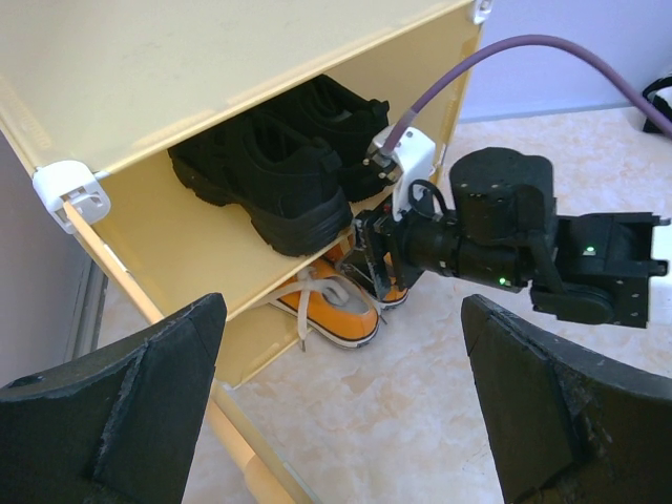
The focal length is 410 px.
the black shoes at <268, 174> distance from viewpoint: 372 mm.
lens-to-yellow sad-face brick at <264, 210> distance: No yellow sad-face brick in this image.
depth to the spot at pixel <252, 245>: 429 mm.
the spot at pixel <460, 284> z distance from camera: 587 mm.
